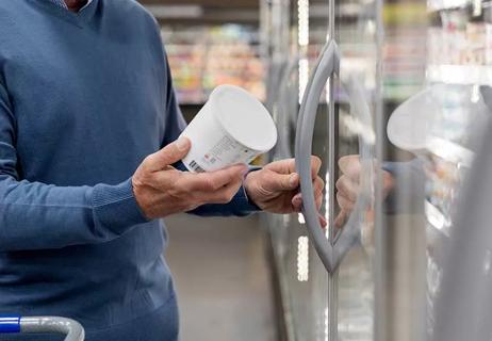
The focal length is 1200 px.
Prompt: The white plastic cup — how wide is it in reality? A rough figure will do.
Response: Roughly 10 cm

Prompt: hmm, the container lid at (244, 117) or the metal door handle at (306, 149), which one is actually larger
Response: The metal door handle

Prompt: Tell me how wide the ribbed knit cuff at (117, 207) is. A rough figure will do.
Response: Roughly 8 cm

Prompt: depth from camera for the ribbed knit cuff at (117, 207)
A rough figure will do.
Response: Roughly 177 cm

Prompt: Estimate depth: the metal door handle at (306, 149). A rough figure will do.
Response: Roughly 186 cm

